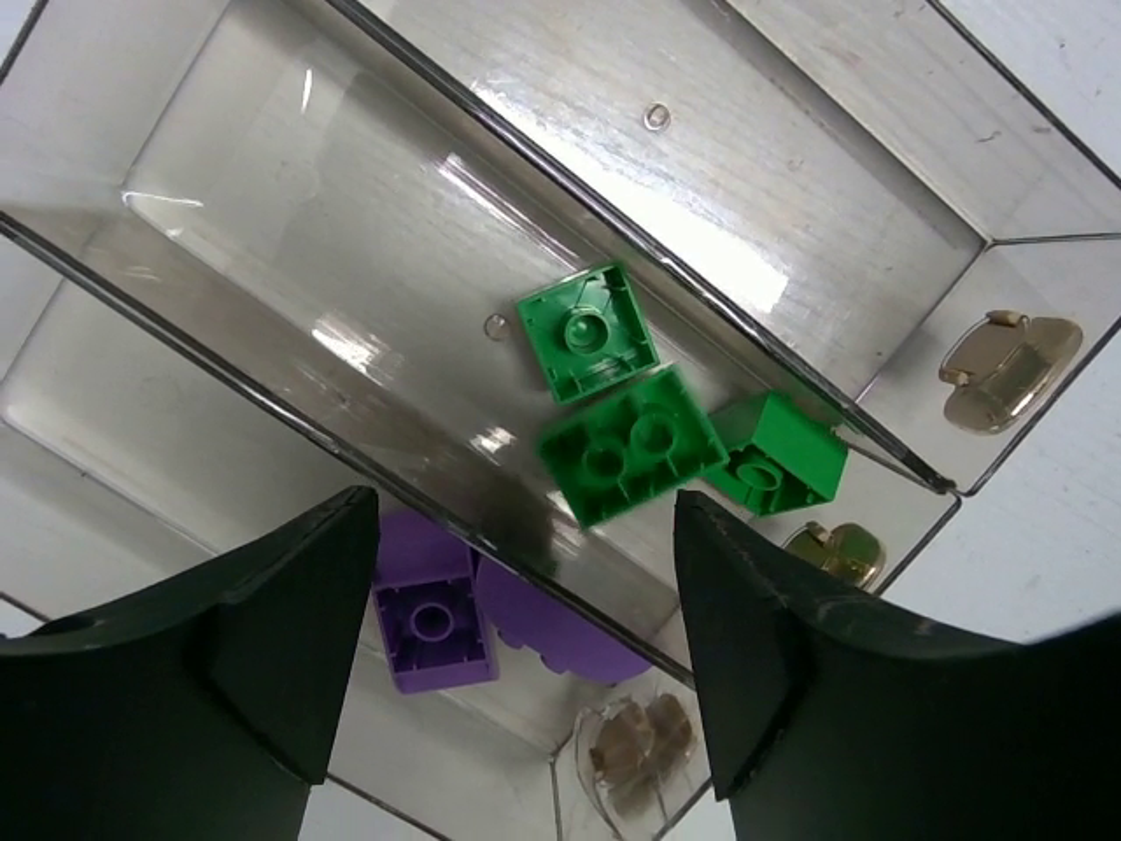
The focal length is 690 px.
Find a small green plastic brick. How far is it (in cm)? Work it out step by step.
Location: (636, 445)
Edges: (559, 487), (701, 411)
Size in pixels = √((701 - 559)² + (487 - 411)²) = 161 px
Physical size ≈ 4.5 cm
Depth = focal length · physical size / size in pixels = 690 · 4.5 / 161 = 19.3 cm
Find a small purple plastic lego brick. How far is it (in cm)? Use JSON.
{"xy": [433, 626], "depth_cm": 21.5}
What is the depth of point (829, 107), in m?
0.21
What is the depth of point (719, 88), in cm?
20.3
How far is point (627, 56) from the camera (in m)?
0.20
